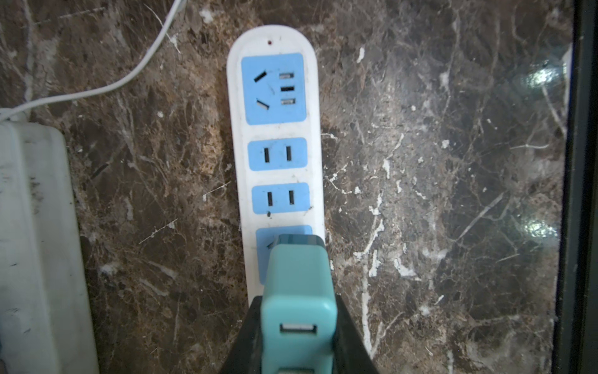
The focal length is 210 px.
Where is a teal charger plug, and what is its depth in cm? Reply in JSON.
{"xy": [297, 301], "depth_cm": 6.7}
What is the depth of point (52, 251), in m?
0.133
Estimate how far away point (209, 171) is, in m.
0.149
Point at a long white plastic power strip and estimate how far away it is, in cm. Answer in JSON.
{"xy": [266, 40], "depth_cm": 11.2}
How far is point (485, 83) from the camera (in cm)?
14.3
